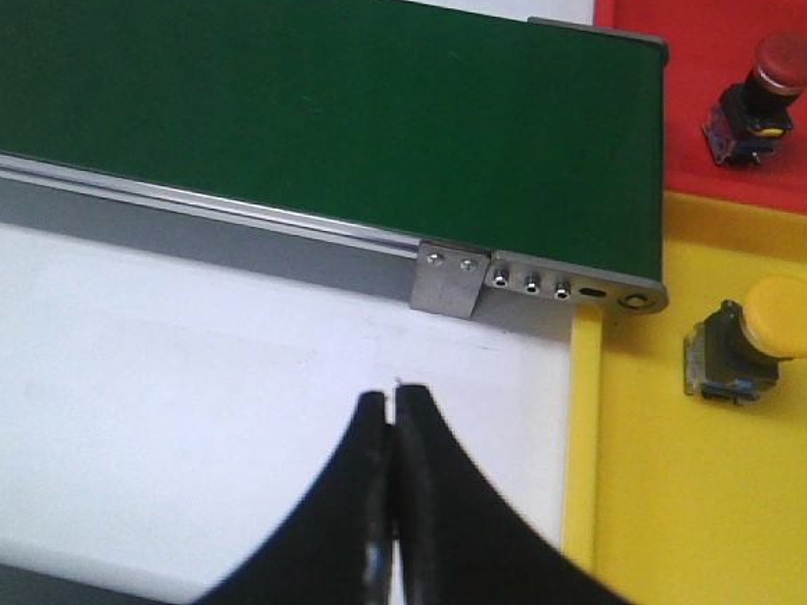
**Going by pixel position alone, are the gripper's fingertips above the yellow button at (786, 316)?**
no

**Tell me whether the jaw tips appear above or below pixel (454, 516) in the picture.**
above

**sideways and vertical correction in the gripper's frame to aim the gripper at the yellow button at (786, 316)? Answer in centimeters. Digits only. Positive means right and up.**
16.5, -5.7

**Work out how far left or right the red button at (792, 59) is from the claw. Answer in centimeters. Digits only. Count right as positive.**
21.0

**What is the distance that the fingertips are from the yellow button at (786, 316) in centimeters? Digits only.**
24.3

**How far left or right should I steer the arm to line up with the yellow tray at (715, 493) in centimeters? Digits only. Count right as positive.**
15.2

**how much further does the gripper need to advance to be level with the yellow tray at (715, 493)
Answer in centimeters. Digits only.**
17.2

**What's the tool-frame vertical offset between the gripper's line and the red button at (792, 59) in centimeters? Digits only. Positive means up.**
4.0

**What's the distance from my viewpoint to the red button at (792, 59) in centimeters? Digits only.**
36.7

